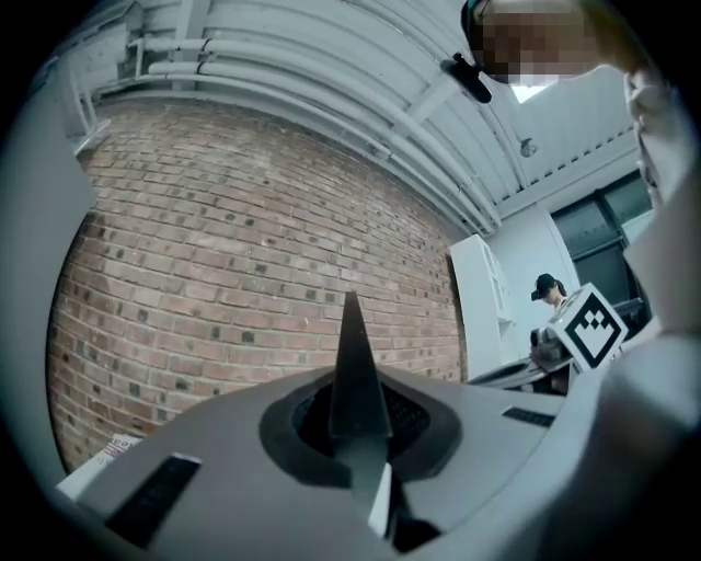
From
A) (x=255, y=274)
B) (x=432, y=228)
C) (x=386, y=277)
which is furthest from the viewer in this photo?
(x=432, y=228)

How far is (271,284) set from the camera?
0.554 m

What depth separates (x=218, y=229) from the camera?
1.639 ft

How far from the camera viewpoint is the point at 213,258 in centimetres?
46.8

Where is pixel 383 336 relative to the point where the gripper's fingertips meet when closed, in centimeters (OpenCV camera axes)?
(15.0, 20.8, 63.1)

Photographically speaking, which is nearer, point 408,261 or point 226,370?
point 226,370

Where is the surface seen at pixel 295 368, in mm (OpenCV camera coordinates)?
(-187, 299, 509)

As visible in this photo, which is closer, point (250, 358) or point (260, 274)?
point (250, 358)

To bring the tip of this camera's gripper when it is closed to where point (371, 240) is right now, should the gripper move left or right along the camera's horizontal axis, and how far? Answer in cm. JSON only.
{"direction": "right", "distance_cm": 11.2}

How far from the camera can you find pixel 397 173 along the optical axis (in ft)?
4.523

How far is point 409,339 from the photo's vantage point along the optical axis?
0.819m

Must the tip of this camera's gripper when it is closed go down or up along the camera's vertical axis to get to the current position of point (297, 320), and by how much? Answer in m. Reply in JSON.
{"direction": "down", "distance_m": 0.088}

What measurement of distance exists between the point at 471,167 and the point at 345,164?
1611 mm

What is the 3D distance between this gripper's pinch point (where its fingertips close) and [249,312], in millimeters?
511

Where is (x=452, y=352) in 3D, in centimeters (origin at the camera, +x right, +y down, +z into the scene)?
(72.7, 50.5, 100.6)

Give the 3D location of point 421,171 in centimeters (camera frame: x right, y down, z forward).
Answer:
(65.7, -101.7, 129.5)

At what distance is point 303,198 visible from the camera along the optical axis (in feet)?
2.421

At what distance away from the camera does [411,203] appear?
52.08 inches

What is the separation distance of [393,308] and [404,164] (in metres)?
1.239

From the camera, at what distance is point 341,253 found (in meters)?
0.755

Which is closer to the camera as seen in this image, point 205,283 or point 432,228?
point 205,283

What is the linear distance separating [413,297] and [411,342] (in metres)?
0.261

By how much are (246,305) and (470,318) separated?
52.58 inches

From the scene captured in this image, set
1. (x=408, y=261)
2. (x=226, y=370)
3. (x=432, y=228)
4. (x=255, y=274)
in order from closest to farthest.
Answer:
(x=226, y=370), (x=255, y=274), (x=408, y=261), (x=432, y=228)

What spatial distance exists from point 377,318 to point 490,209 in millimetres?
2019

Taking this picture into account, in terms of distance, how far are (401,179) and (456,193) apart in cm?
60.4

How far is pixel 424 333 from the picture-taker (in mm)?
898
